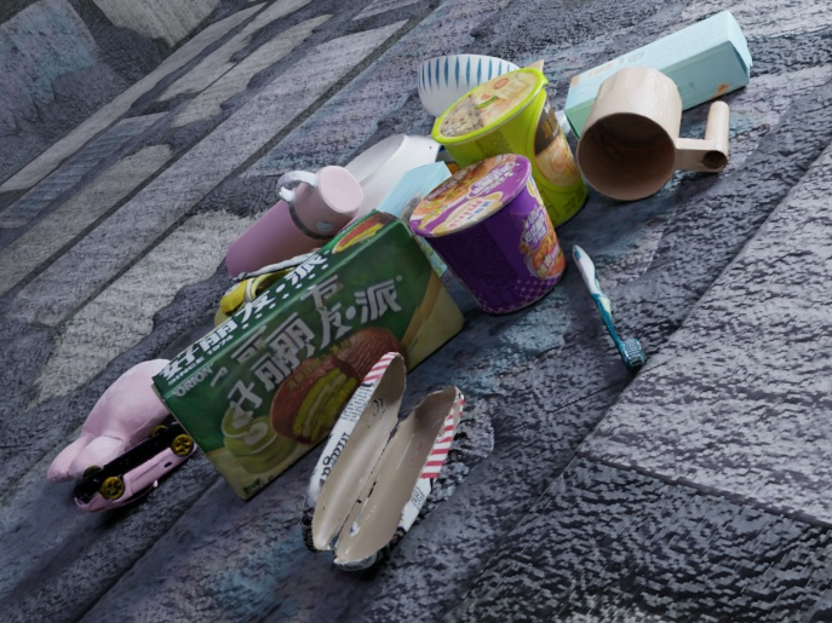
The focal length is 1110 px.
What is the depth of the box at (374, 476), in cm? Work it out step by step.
Opposite edges: (403, 357), (308, 547)
True span: about 14.7 cm
Span in pixels = sqrt((403 - 308)^2 + (547 - 357)^2) = 212 px
Distance = focal length * true span / span in pixels = 1110 * 14.7 / 212 = 77.0 cm
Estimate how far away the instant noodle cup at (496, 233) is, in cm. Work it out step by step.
Opposite edges: (449, 177), (550, 291)
True span: about 12.6 cm
Span in pixels = sqrt((550 - 449)^2 + (291 - 177)^2) = 152 px
Distance = focal length * true span / span in pixels = 1110 * 12.6 / 152 = 92.0 cm
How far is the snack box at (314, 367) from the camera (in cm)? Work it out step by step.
Opposite edges: (195, 443), (428, 259)
True span: about 24.4 cm
Span in pixels = sqrt((428 - 195)^2 + (443 - 259)^2) = 297 px
Distance = focal length * true span / span in pixels = 1110 * 24.4 / 297 = 91.2 cm
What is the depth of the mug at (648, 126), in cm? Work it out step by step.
Opposite edges: (575, 149), (729, 149)
True span: about 13.4 cm
Span in pixels = 729 - 575 = 154 px
Distance = focal length * true span / span in pixels = 1110 * 13.4 / 154 = 96.6 cm
